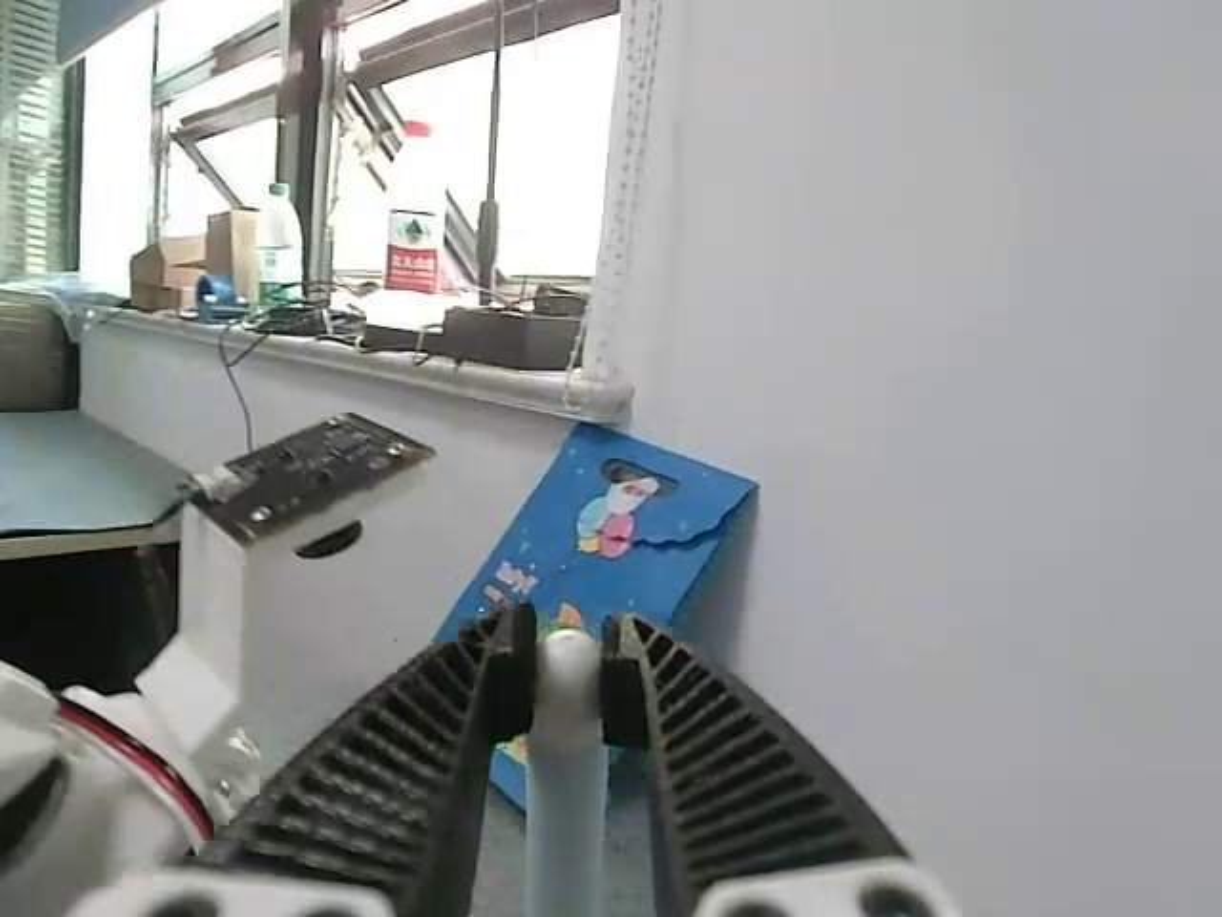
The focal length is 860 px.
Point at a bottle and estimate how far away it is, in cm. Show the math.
Location: (417, 182)
Endpoints: (413, 290), (420, 122)
Apparent size = √((420 - 413)² + (290 - 122)²) = 168 px
Real size ≈ 18.8 cm
Depth = focal length × real size / apparent size = 860 × 18.8 / 168 = 96.2 cm
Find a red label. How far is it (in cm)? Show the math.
Location: (409, 266)
Endpoints: (388, 267), (438, 271)
Apparent size = √((438 - 388)² + (271 - 267)²) = 50 px
Real size ≈ 5.8 cm
Depth = focal length × real size / apparent size = 860 × 5.8 / 50 = 99.8 cm
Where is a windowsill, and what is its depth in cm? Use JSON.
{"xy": [579, 400], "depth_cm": 69.4}
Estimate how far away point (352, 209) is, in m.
1.46
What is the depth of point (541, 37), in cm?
107.8
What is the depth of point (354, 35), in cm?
144.4
